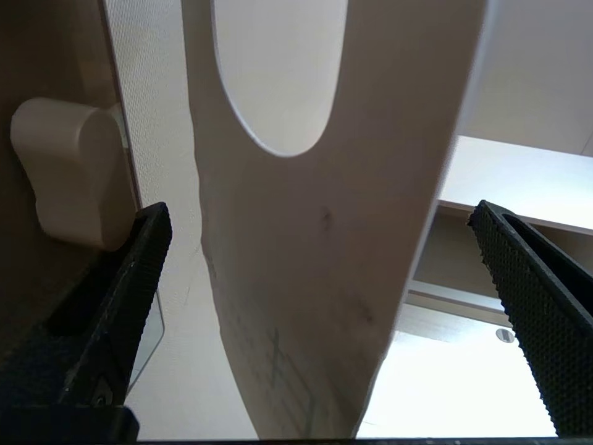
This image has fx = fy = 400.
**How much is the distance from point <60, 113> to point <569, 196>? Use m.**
1.411 m

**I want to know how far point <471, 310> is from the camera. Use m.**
1.303 m

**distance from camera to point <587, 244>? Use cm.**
121.7 cm

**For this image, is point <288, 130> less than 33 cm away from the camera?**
No

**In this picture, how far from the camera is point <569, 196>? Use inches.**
47.0 in

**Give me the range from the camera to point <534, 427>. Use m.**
1.015 m

